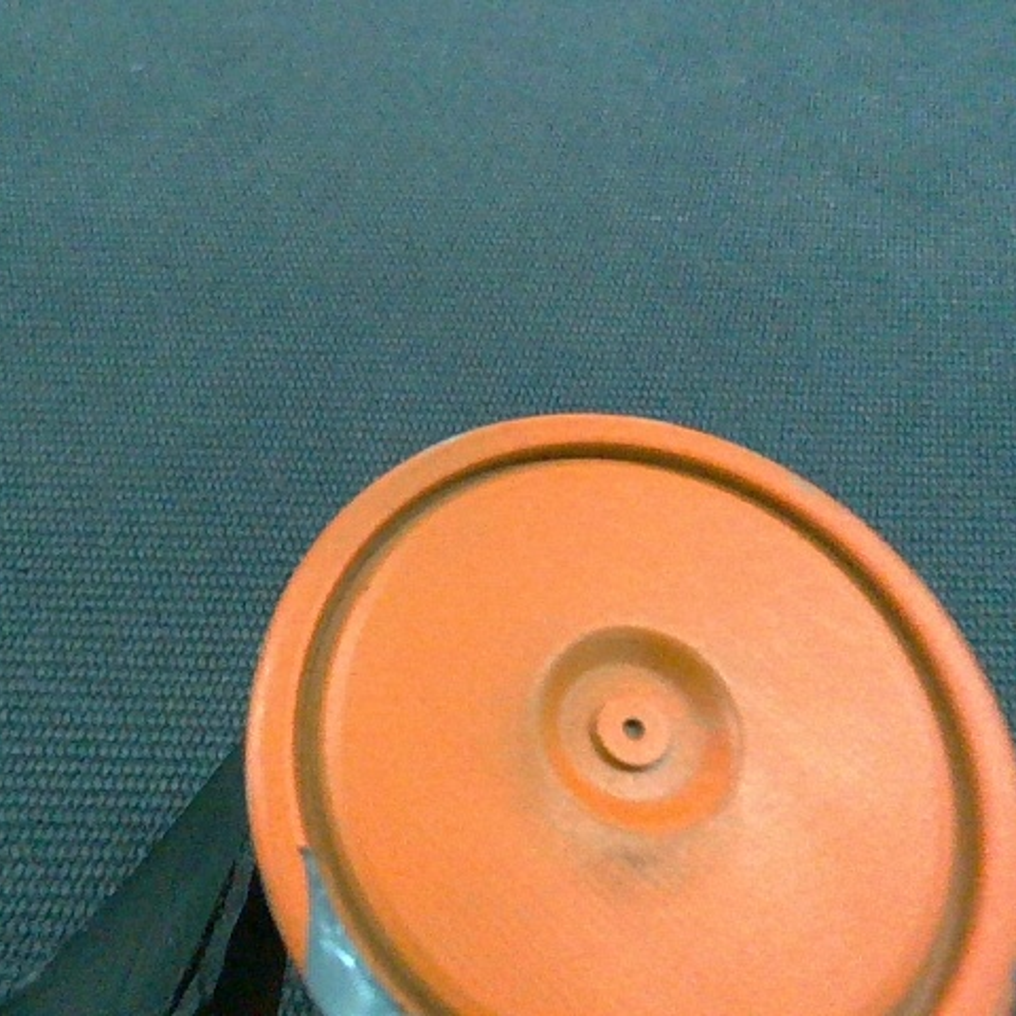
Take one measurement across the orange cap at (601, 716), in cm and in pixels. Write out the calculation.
True size ≈ 5.6 cm
Edge pixels: (250, 716), (1000, 716)
Size in pixels = 1000 - 250 = 750 px
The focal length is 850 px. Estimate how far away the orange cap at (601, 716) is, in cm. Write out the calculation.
Distance from the camera = focal length × true size / size in pixels = 850 × 5.6 / 750 = 6.3 cm
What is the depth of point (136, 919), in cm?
6.2
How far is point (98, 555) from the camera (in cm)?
14.8
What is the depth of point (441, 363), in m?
0.17
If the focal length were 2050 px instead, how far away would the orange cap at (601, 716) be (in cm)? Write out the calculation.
Distance from the camera = focal length × true size / size in pixels = 2050 × 5.6 / 750 = 15.3 cm
